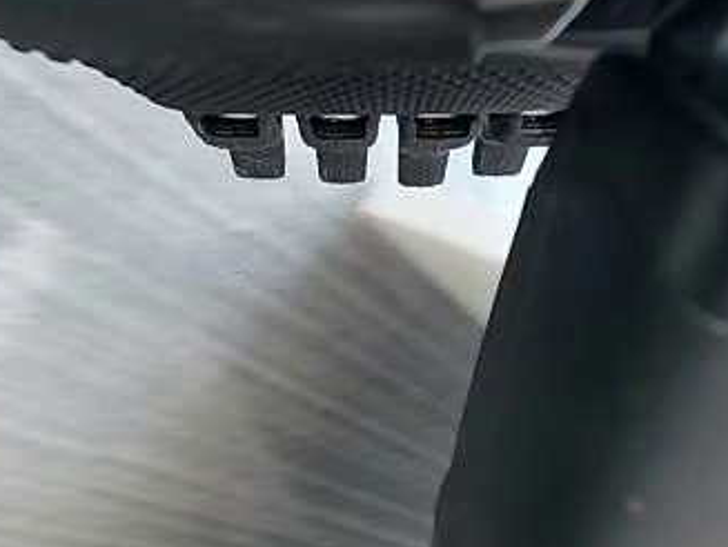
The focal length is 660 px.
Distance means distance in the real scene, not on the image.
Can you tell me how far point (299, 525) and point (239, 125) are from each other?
3.171ft

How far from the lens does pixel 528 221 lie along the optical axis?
62mm

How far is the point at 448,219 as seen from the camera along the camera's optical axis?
0.742 meters

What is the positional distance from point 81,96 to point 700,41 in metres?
0.649

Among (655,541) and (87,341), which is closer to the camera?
(655,541)

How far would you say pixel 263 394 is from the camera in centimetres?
85.9

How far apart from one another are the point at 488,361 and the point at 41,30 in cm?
5.1

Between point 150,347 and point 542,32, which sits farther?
point 150,347

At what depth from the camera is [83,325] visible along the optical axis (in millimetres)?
680

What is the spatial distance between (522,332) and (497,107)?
0.031 metres

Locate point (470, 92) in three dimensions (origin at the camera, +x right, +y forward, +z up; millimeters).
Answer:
(11, 68, 18)

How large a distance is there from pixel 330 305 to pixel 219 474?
265mm

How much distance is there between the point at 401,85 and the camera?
6.6cm

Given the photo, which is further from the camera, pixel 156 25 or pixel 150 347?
pixel 150 347

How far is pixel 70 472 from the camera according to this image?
0.726 m

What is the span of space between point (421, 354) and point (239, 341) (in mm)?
339

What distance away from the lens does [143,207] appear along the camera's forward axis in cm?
68.0

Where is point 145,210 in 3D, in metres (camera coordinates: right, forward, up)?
(-0.224, 0.683, 0.065)

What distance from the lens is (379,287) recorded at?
93.2 centimetres

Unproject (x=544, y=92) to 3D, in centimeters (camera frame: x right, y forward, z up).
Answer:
(1.8, 6.7, 1.8)

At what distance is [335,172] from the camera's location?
16.6 cm
